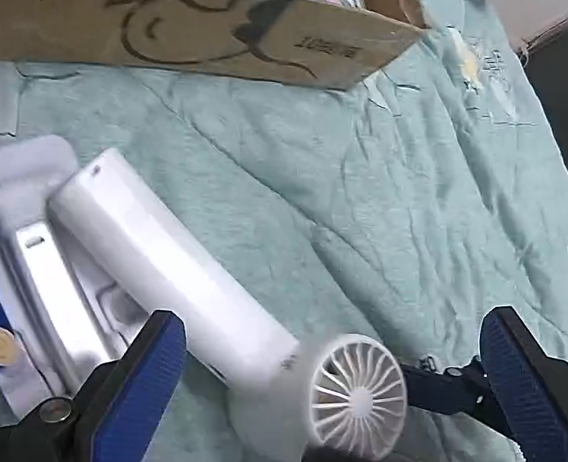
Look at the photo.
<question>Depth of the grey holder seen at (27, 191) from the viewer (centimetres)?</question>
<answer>16.2 centimetres</answer>
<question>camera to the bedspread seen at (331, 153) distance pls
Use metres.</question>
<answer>0.290 metres</answer>
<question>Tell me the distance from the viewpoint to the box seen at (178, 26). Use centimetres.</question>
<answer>20.0 centimetres</answer>
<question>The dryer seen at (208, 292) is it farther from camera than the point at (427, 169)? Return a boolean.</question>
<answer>false</answer>
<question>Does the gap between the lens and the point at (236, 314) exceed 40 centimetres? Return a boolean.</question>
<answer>false</answer>
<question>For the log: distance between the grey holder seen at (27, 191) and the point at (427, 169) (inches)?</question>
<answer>11.1 inches</answer>
